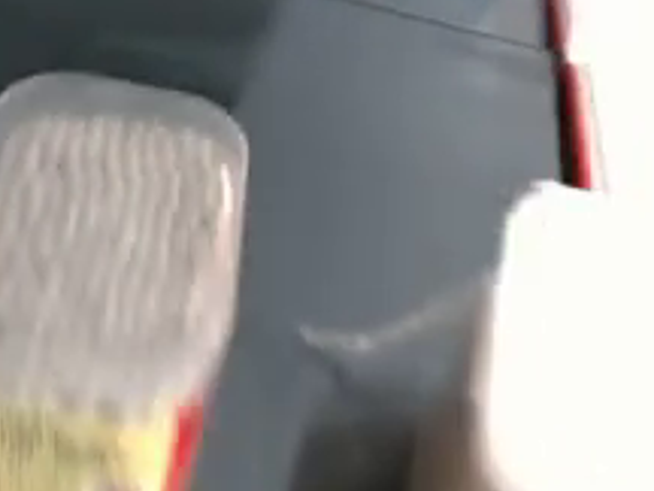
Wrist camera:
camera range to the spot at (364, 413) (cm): 28
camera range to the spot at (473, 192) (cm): 37
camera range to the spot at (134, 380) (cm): 18
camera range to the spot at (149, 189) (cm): 22
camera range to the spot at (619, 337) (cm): 21
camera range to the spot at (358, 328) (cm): 31
